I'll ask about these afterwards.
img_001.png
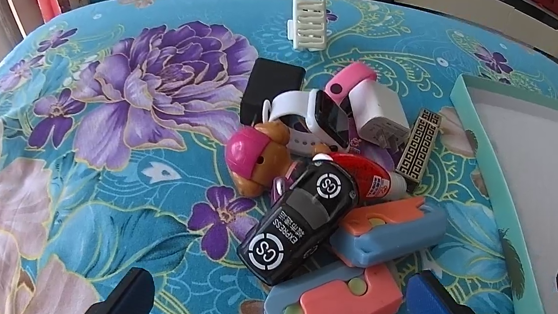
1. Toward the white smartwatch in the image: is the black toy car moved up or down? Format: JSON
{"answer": "up"}
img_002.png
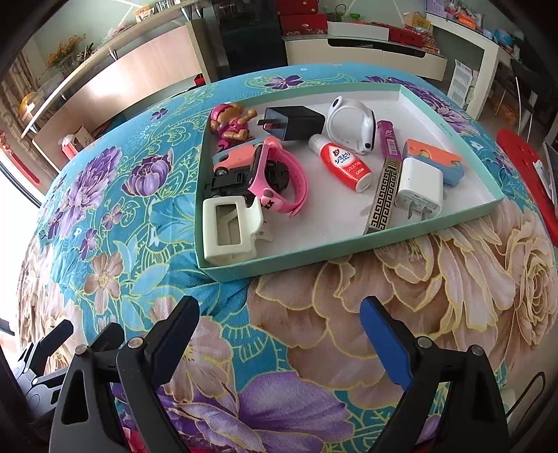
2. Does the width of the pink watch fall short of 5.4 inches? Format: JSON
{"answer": true}
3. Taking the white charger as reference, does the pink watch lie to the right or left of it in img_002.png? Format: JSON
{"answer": "left"}
